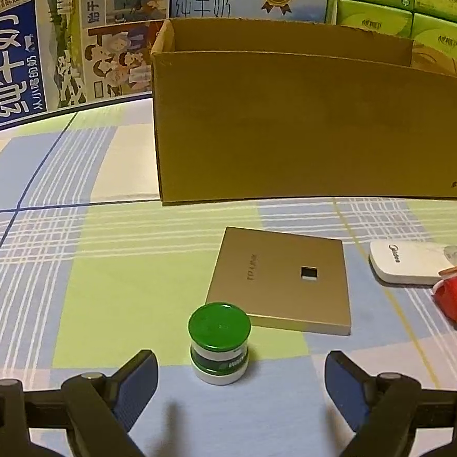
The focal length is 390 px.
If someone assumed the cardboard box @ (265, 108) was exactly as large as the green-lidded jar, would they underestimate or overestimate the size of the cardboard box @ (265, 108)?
Underestimate

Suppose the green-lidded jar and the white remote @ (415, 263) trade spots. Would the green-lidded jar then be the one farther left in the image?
No

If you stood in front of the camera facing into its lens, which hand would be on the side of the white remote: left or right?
Left

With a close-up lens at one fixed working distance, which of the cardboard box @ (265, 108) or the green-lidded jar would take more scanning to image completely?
The cardboard box

